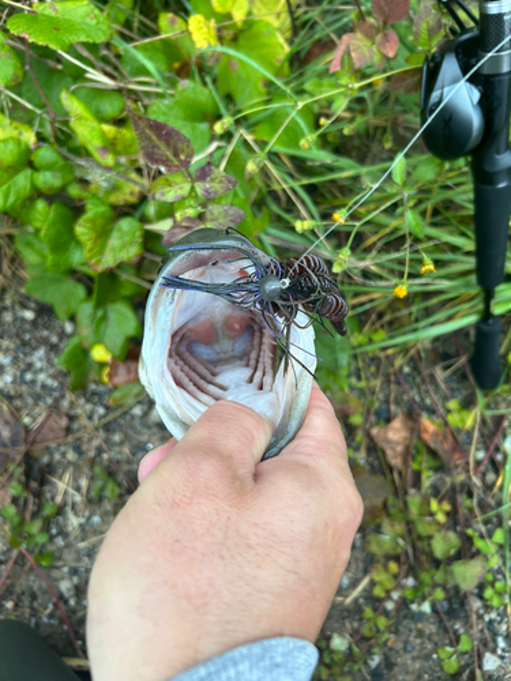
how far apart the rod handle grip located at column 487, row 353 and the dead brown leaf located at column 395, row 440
Approximately 8.8 centimetres.
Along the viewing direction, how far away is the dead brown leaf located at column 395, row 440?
45.4 centimetres from the camera.
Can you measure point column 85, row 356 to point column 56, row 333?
Around 4.8 centimetres.
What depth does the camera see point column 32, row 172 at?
The depth is 35.7 centimetres.
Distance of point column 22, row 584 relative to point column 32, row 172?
That's roughly 28.1 centimetres.
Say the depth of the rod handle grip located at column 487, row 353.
Its depth is about 43.2 centimetres.
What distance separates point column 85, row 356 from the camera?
Maybe 42.0 centimetres.
